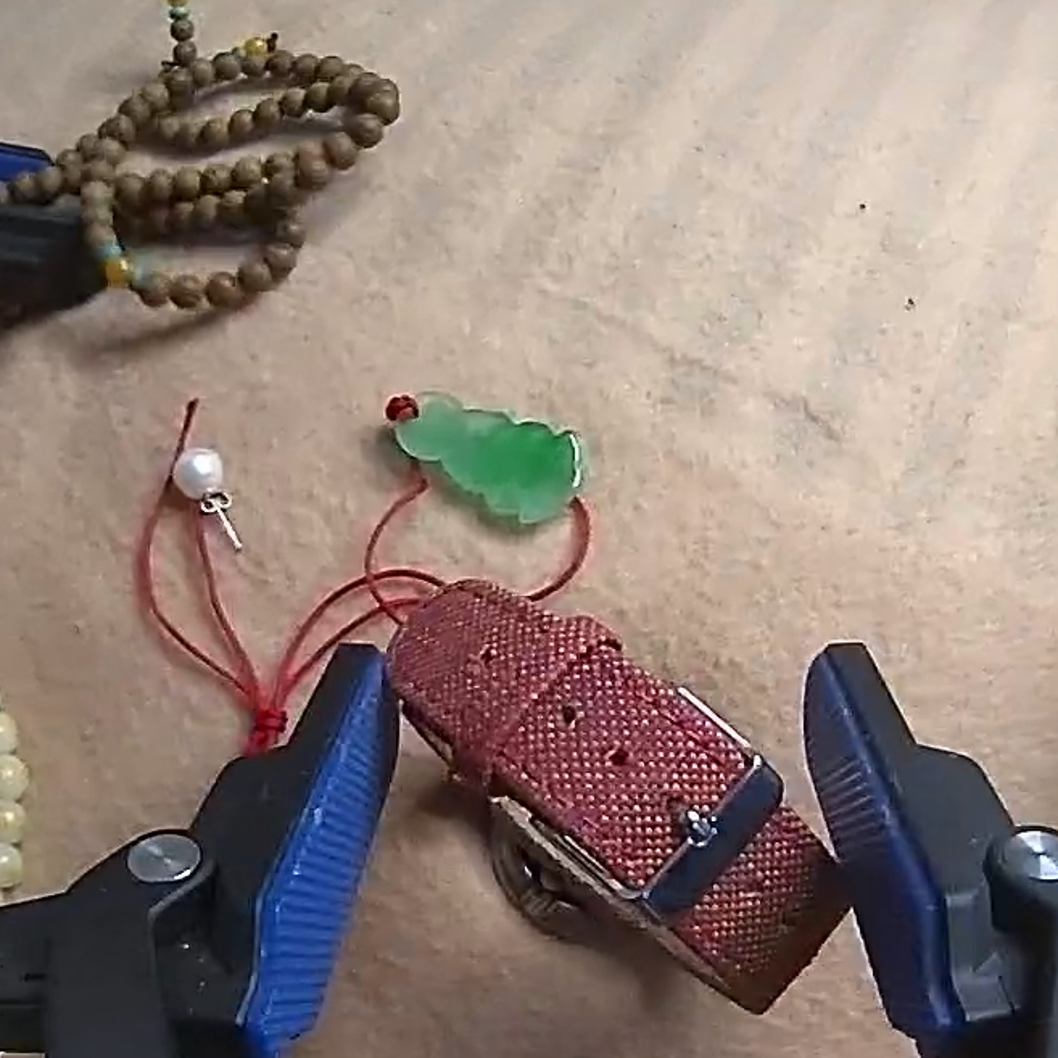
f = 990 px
### If this photo were flipped top-to-bottom, would the green jade pendant at pixel (495, 461) appear to the right or left of the metal buckle at pixel (719, 841)?
left

### The arm nudges the green jade pendant at pixel (495, 461) directly toward the metal buckle at pixel (719, 841). In which image direction does the green jade pendant at pixel (495, 461) move, left or right?
right

### Moving at the same steady speed straight from the camera, which could the gripper reach first, the metal buckle at pixel (719, 841) or the green jade pendant at pixel (495, 461)?
the metal buckle

